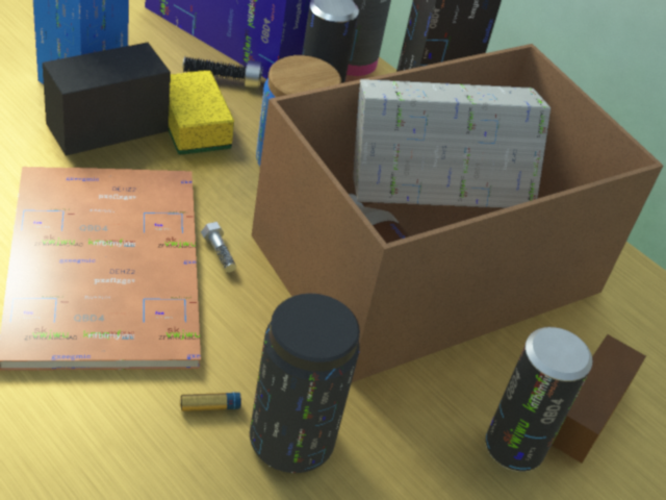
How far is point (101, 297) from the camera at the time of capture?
92.3 cm

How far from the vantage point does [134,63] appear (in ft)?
3.496

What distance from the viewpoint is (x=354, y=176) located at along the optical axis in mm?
971

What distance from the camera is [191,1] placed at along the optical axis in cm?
122.5

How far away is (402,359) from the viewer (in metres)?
0.931

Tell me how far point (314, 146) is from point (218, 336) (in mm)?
203

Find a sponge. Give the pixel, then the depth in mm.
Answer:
[199,114], 1087 mm

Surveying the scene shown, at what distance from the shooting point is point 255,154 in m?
1.116

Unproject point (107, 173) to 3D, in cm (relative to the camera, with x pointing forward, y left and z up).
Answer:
(104.0, 22.9, 7.8)

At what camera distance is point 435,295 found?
88.2 cm

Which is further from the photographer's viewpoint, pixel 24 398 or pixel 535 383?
pixel 24 398

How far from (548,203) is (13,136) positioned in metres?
0.565

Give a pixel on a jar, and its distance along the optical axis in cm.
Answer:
(304, 381), 74.8 cm

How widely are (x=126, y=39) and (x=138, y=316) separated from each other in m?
0.361

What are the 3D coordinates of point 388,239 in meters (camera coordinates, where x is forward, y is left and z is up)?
(0.955, -0.052, 0.010)

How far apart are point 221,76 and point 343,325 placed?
0.519m

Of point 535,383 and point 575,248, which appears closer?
point 535,383

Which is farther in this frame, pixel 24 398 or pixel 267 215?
pixel 267 215

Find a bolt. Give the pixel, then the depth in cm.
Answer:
(227, 70), 118.4 cm

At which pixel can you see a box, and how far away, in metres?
(449, 144), 0.907 metres

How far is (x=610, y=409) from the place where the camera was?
2.883 feet
